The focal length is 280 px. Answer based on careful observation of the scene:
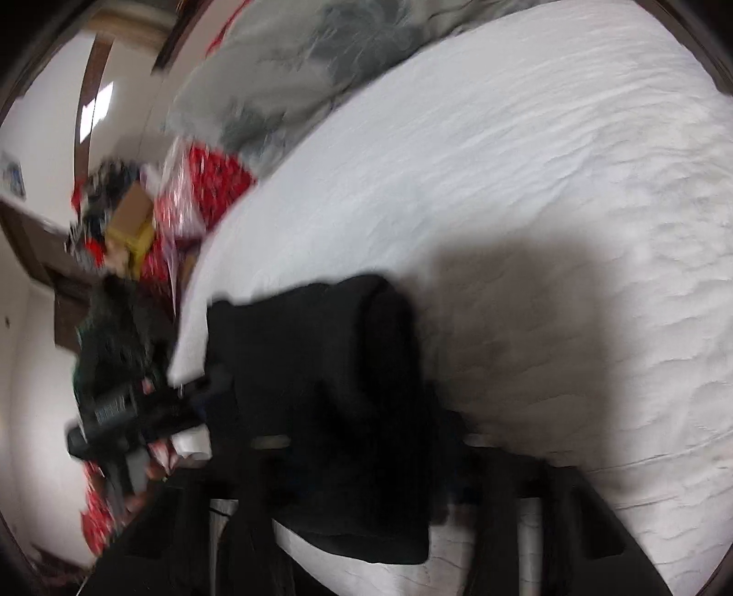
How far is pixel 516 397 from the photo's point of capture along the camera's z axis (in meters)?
0.094

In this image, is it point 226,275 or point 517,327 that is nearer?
point 517,327

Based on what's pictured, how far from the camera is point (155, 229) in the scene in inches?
31.01

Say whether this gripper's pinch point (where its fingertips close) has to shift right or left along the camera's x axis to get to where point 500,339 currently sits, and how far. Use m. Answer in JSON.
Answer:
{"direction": "right", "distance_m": 0.049}

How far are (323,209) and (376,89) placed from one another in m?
0.203

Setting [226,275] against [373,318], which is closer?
[373,318]

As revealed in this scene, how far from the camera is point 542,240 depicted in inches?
3.96

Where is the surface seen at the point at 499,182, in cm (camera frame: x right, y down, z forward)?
(6.4, -6.8, 12.2)

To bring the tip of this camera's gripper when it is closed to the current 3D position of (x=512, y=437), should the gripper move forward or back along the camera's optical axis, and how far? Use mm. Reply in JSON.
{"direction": "back", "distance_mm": 39}

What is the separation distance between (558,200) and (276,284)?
21.9 centimetres

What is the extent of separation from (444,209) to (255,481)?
14.6 cm

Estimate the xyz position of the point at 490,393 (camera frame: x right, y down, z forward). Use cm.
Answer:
(4.6, 3.0, 10.1)

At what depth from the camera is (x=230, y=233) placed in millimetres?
480

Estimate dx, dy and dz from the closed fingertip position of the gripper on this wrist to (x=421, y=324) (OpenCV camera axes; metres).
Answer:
(0.022, -0.033, 0.003)

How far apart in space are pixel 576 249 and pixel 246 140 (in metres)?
0.533

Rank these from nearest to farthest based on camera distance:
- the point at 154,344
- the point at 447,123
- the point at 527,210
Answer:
1. the point at 527,210
2. the point at 447,123
3. the point at 154,344

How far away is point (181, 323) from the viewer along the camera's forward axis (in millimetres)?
618

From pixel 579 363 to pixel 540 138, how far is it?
0.378 ft

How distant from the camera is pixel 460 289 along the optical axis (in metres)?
0.123

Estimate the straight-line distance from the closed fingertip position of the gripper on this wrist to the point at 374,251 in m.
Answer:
0.085

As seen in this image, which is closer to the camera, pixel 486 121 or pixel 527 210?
pixel 527 210

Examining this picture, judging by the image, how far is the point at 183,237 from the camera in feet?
2.295

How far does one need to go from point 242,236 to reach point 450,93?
0.349 m

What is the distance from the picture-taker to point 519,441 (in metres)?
0.088

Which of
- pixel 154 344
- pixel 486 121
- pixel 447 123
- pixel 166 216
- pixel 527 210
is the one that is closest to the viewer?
pixel 527 210

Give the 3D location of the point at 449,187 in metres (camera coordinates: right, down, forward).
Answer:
(0.042, -0.072, 0.142)

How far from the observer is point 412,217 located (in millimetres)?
155
